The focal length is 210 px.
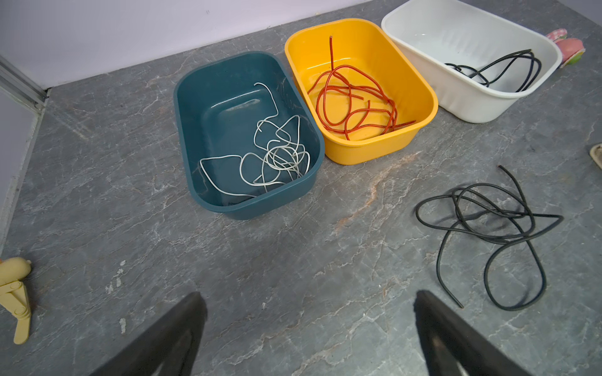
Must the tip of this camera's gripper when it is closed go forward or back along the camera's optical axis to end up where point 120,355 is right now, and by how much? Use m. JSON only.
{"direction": "back", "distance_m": 0.033}

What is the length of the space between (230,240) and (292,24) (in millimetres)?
473

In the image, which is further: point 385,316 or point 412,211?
point 412,211

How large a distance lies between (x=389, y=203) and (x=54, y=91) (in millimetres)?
679

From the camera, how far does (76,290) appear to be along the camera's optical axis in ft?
0.854

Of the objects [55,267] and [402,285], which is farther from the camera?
[55,267]

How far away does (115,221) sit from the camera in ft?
0.977

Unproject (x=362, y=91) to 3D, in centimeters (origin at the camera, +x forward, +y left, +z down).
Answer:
(37.5, -10.2, -15.5)

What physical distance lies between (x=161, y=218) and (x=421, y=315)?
0.323m

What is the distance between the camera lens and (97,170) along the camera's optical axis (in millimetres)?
338

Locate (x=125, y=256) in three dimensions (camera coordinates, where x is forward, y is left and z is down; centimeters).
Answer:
(27.5, 23.4, 8.7)

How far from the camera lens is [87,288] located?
0.855ft

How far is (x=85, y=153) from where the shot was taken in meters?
0.356

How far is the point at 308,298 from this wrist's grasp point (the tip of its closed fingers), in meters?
0.164

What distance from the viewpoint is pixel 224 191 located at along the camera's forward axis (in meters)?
0.299

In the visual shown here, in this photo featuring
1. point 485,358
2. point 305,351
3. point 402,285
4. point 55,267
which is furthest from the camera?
point 55,267

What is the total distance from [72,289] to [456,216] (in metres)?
0.490

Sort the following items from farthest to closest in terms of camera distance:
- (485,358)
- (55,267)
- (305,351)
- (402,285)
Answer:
(55,267)
(402,285)
(305,351)
(485,358)

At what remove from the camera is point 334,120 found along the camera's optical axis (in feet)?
1.142

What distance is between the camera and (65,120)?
1.292 feet

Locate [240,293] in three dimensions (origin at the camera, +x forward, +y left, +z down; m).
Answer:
(0.248, 0.076, 0.119)

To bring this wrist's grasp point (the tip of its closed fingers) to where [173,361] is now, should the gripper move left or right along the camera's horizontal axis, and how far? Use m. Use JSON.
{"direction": "left", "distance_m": 0.048}

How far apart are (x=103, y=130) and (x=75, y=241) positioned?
191 mm

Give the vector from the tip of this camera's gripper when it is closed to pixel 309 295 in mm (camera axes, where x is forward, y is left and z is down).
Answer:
(150, -7, 68)

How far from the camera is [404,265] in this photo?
0.252m

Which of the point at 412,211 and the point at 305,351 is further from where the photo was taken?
the point at 412,211

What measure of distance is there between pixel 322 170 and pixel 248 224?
0.126 meters
